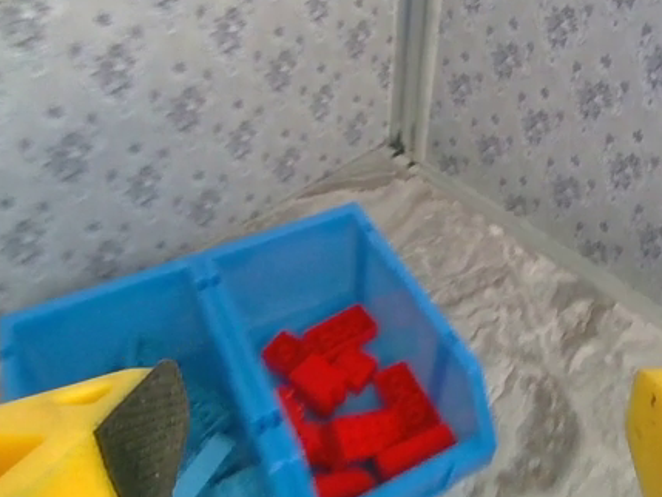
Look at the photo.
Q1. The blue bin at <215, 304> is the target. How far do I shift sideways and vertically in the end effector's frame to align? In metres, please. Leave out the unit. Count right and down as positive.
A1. -0.143, 0.224

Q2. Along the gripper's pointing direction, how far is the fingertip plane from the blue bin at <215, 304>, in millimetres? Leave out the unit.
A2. 313

